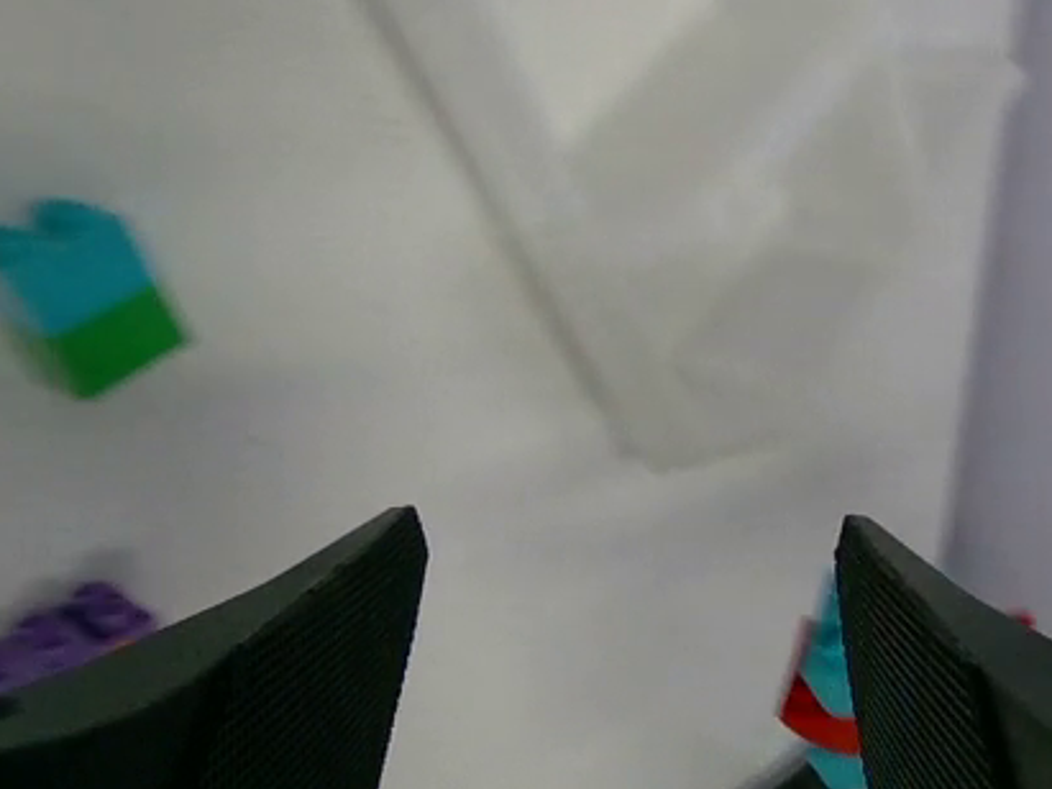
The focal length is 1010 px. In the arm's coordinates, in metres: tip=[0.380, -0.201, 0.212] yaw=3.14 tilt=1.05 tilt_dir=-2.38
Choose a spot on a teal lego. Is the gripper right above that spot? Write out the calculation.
Teal lego: pixel (72, 290)
Going straight down, the gripper lands at: (113, 368)
Gap right in the image ≈ -0.007 m
Gap up in the image ≈ 0.020 m
Image right, in the arm's axes = (cos(yaw), sin(yaw)) = (cos(3.14), sin(3.14)) = (-1.000, 0.002)
Image up, in the arm's axes = (-sin(yaw), cos(yaw)) = (-0.002, -1.000)
Move = gap right · image right + gap up · image up = -0.007 · (-1.000, 0.002) + 0.020 · (-0.002, -1.000) = (0.007, -0.020) m
Goal = tip + move = (0.380, -0.201) + (0.007, -0.020) = (0.387, -0.221) m
Distance to move = √(0.007² + (-0.020)²) = 0.021 m
Lined up (within 0.02 m)? 0.021 ≥ 0.02, so no
